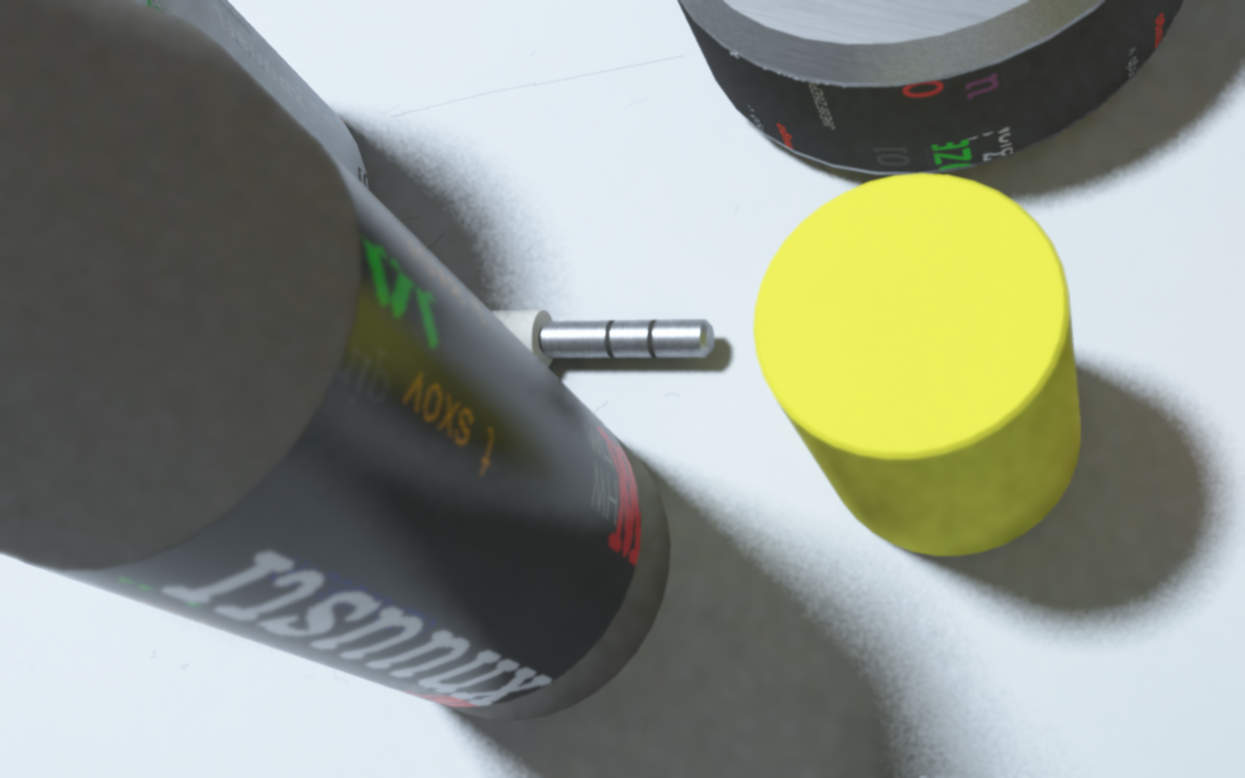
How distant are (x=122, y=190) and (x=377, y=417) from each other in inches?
1.45

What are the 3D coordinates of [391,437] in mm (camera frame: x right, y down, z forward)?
(-23, 5, 134)

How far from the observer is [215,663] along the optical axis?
0.766 ft

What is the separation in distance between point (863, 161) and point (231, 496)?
0.131 m

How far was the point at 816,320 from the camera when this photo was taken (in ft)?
0.547

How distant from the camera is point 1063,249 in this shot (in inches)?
8.23

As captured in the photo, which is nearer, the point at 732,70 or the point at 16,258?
the point at 16,258

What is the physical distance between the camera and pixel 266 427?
0.118m

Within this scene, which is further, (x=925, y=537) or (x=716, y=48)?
(x=716, y=48)

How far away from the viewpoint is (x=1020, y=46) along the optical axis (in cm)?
18.9

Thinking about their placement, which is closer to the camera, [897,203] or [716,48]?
[897,203]

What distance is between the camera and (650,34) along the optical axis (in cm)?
25.2

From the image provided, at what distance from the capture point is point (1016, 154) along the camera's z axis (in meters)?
0.218

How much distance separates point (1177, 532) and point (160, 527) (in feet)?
0.455

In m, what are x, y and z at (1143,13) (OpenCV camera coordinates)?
(0.078, -0.056, 0.199)

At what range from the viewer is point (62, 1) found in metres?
0.105

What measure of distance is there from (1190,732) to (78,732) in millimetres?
184
